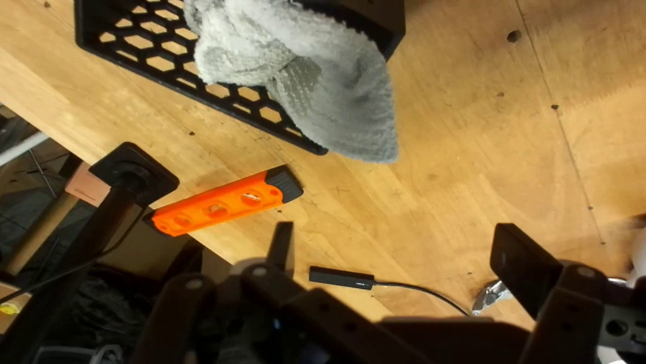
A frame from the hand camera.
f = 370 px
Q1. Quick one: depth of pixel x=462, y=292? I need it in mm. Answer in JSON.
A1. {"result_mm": 525}

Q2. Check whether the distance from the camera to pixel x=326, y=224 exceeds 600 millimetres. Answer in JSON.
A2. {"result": false}

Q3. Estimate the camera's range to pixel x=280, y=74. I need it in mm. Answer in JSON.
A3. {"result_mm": 197}

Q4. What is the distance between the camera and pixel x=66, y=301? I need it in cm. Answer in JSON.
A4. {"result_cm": 33.0}

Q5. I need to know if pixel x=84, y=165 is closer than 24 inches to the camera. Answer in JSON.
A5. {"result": false}

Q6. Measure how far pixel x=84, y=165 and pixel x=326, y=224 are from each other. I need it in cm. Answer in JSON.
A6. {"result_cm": 78.7}

